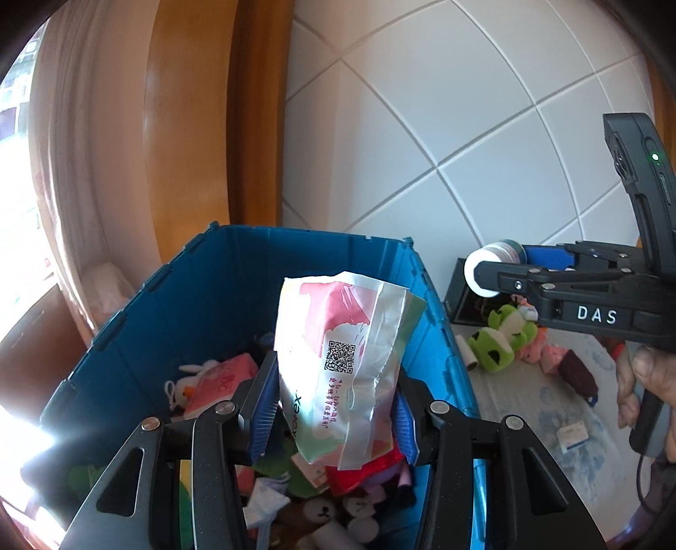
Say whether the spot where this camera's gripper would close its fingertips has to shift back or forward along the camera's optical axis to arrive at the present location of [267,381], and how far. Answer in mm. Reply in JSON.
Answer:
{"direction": "back", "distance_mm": 39}

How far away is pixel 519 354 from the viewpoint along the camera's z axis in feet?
2.034

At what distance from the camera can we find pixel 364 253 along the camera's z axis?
0.518m

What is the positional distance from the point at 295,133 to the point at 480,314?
78.3cm

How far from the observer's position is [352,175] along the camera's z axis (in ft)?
2.292

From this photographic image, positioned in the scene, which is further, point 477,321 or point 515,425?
point 477,321

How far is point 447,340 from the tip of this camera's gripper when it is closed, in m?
0.180

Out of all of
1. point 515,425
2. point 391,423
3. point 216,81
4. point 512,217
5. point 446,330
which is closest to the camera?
point 515,425

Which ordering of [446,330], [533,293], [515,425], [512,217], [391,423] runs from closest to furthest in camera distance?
[515,425], [391,423], [533,293], [446,330], [512,217]

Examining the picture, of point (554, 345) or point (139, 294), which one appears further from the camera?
point (554, 345)

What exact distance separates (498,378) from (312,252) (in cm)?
59.3

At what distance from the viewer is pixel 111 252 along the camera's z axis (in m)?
0.983

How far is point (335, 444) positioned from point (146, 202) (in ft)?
3.810

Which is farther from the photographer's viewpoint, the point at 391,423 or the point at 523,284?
the point at 523,284

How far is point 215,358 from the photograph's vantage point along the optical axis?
1.542 ft

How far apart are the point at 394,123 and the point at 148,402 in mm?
812

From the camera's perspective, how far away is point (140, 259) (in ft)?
3.226

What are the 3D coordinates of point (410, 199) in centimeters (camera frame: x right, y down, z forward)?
(22.7, -26.4, 71.0)

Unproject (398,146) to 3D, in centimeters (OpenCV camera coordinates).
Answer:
(18.1, -39.6, 63.2)

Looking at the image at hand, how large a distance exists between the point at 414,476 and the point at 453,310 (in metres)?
0.616

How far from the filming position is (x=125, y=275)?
1.038 meters

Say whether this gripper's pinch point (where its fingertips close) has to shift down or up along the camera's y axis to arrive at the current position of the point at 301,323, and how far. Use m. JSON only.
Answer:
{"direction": "up", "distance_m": 0.022}

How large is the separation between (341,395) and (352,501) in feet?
1.018

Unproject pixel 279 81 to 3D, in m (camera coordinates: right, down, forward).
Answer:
(-0.133, -0.506, 0.479)

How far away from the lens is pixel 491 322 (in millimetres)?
636

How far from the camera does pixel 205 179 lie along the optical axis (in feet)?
1.939

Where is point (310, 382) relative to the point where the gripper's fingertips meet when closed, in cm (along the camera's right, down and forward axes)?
(-0.8, -0.2, -4.3)
